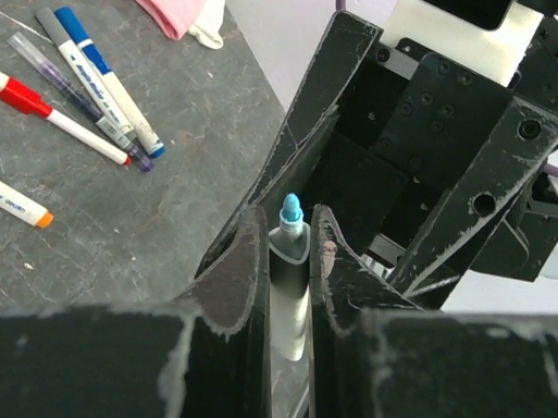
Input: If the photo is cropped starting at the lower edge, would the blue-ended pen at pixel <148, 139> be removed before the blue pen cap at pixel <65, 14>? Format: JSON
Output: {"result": "yes"}
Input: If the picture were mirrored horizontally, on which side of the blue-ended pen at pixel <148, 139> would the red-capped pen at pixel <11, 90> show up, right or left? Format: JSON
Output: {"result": "right"}
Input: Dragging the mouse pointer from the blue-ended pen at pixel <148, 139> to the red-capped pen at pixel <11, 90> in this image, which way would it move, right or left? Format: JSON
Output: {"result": "left"}
